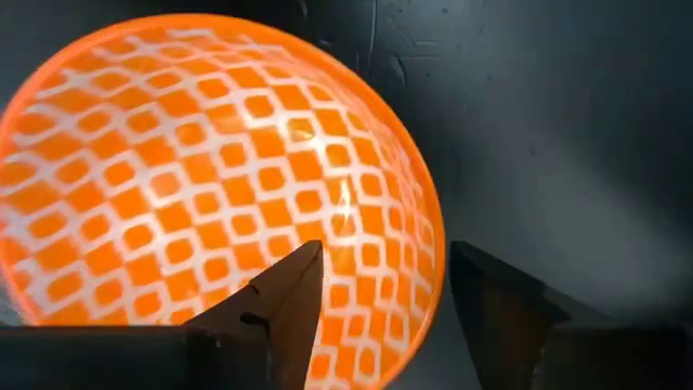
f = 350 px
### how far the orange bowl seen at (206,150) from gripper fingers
7.6 cm

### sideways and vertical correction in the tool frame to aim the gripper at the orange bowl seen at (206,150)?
6.4 cm to the left, 2.6 cm up

